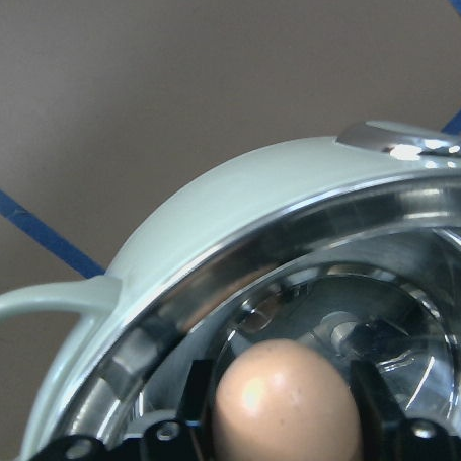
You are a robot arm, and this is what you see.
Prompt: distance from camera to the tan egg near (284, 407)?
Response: approx. 129 millimetres

